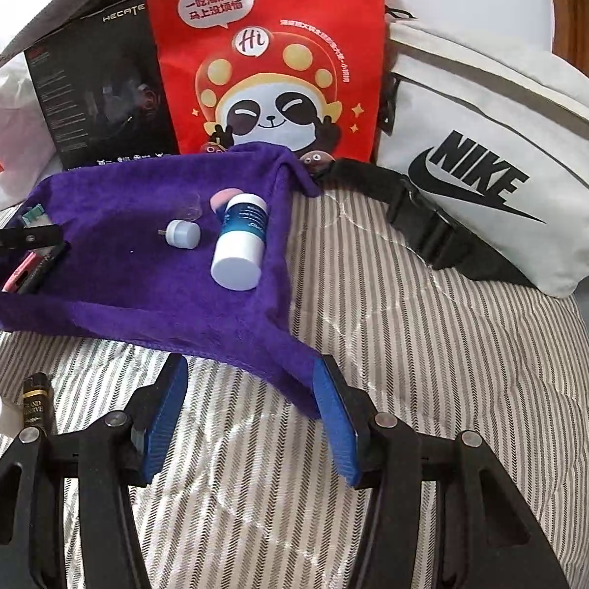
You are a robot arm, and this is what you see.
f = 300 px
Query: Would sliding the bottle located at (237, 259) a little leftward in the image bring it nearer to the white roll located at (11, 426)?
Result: yes
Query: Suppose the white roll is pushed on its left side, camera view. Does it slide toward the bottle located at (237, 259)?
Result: yes
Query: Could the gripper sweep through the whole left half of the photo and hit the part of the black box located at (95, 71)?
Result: yes
